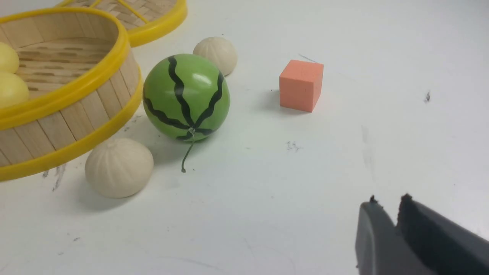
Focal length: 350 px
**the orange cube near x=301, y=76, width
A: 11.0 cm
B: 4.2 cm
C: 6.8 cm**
B

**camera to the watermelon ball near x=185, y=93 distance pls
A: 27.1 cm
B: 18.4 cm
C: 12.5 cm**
A

